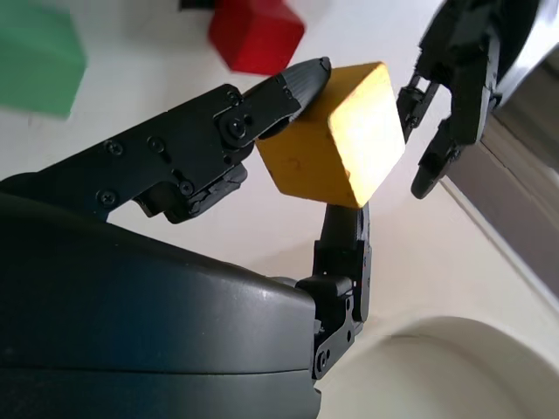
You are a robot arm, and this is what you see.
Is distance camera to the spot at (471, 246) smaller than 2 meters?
Yes
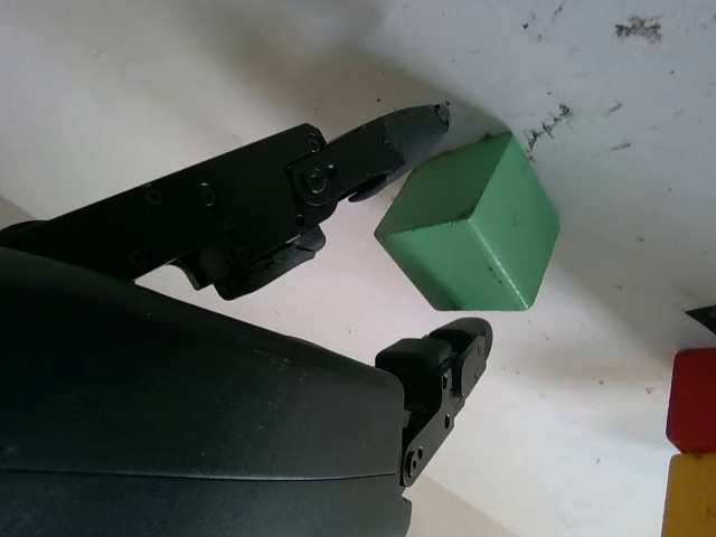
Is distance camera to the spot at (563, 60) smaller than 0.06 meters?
No
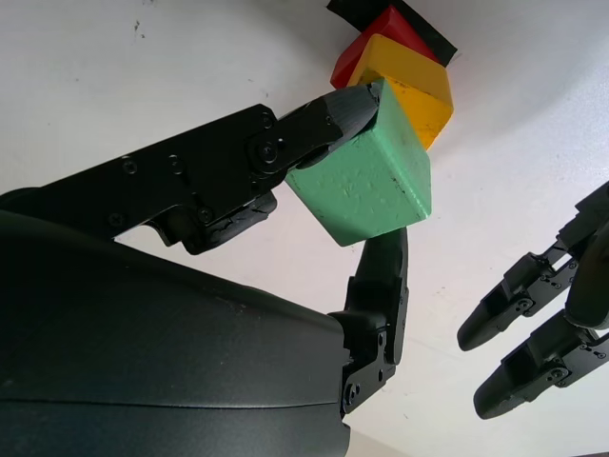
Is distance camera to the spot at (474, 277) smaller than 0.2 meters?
No
